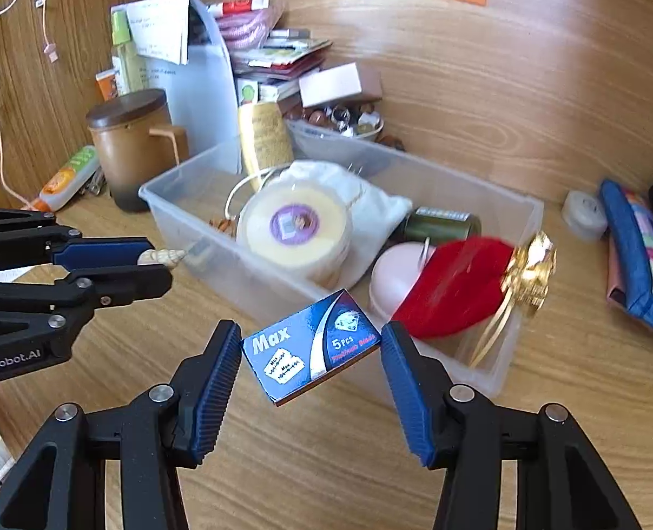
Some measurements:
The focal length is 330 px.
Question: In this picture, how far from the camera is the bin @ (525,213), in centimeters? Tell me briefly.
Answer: The camera is separated from the bin @ (525,213) by 21.4 cm.

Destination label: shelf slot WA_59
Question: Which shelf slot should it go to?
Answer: It should go to shelf slot WA_59.

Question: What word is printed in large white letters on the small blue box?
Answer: Max

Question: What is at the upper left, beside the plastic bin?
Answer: It is a brown mug with a dark lid.

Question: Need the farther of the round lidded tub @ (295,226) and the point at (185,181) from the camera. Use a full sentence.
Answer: From the camera's viewpoint, the farther of the round lidded tub @ (295,226) and the point at (185,181) is the point at (185,181).

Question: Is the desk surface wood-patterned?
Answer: Yes, it has wood grain.

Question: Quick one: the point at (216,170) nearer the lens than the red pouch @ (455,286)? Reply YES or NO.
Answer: NO

